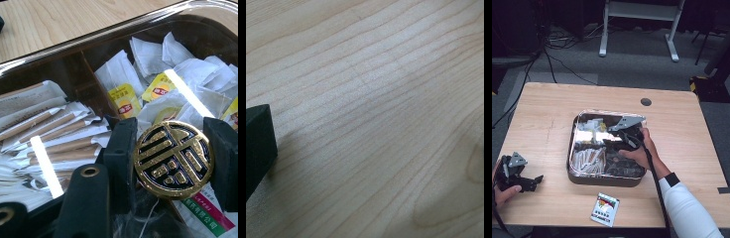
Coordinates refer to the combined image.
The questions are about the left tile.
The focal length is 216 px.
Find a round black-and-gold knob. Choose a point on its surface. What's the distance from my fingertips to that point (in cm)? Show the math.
Where the fingertips would meet: at (169, 131), depth ≈ 11.2 cm
Round black-and-gold knob: at (174, 160), depth ≈ 8.7 cm
Ahead = object depth - fingertip depth = 8.7 - 11.2 = -2.5 cm
Right of the fingertips ≈ 0.0 cm
Down from the fingertips ≈ 1.0 cm
Straight-line distance = √(ahead² + right² + down²) = √((-2.5)² + 0.0² + 1.0²) = 2.7 cm
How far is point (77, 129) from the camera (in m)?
0.164
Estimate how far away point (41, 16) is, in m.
0.310
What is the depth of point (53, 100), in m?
0.171
